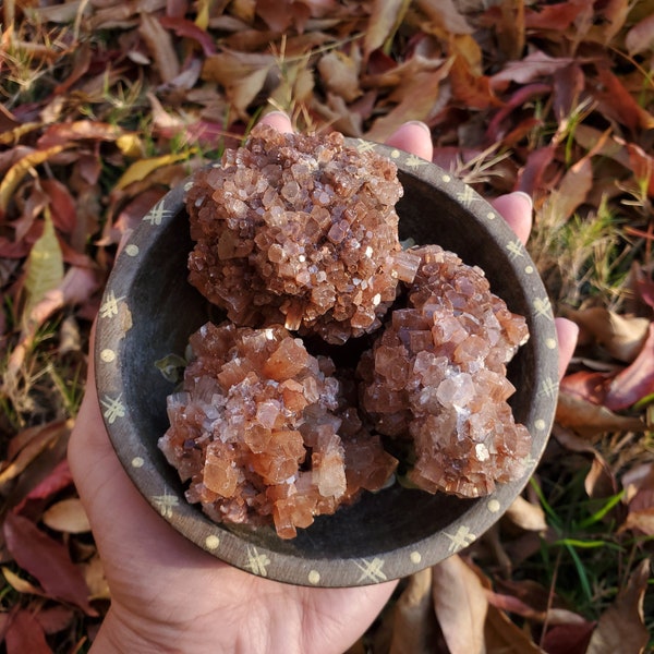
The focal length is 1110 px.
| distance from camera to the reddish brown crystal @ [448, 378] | 12.0 in. |
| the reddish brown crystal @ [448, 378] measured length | 2.8 in. |
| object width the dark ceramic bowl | 5.3 in. |
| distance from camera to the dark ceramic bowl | 13.6 in. |
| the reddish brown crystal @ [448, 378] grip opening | 1.6 in. |
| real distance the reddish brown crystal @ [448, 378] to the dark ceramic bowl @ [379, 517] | 2.5 in. |
